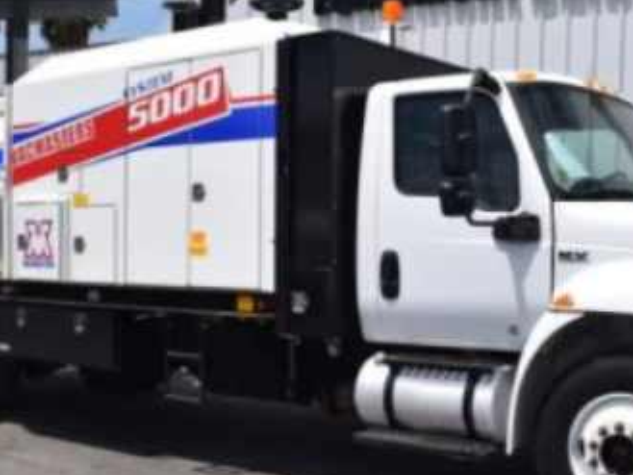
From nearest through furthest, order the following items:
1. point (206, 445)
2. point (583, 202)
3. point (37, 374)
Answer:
point (583, 202) → point (206, 445) → point (37, 374)

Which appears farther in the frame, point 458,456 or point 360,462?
point 360,462

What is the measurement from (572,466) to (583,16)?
776 cm

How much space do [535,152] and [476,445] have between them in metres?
1.63

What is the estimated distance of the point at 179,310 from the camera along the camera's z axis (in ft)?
25.3

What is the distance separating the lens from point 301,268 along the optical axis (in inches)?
277

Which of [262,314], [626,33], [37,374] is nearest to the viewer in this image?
[262,314]

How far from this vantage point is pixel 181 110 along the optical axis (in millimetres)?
7771

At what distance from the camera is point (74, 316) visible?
8561mm

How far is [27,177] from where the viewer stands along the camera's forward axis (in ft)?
29.6

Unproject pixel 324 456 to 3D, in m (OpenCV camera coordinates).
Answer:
(0.06, 1.57, 8.18)

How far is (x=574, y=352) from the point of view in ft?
19.7

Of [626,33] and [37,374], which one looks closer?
[37,374]

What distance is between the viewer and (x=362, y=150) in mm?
6881

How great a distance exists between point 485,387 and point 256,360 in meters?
1.83

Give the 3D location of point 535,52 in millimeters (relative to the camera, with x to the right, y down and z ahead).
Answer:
(2492, -2098, 12974)

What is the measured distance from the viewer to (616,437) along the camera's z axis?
18.8 ft

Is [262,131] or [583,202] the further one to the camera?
[262,131]

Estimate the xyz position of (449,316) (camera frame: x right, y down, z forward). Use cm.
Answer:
(76, 45, 653)

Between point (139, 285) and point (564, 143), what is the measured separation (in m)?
3.22

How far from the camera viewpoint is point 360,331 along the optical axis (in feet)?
23.0

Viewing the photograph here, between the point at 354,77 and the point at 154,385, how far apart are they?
387 centimetres

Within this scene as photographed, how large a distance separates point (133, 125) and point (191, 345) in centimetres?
160
